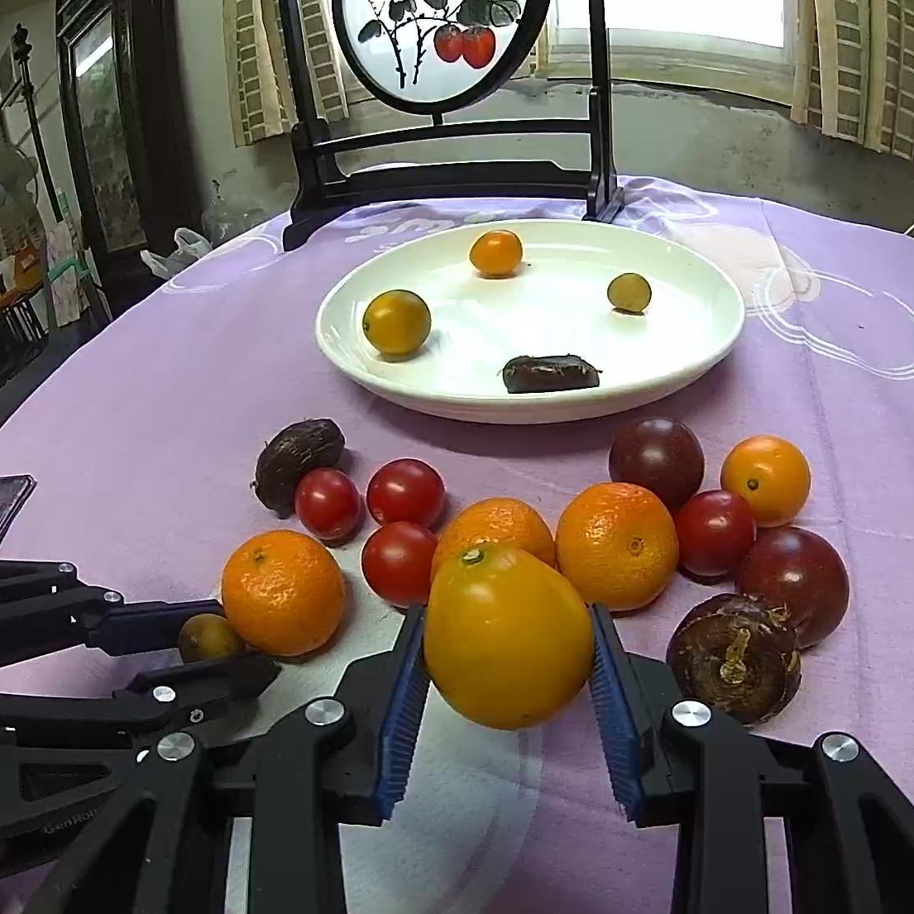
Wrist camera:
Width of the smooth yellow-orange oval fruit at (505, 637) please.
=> 3.6 centimeters
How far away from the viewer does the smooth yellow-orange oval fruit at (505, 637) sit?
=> 9.5 centimeters
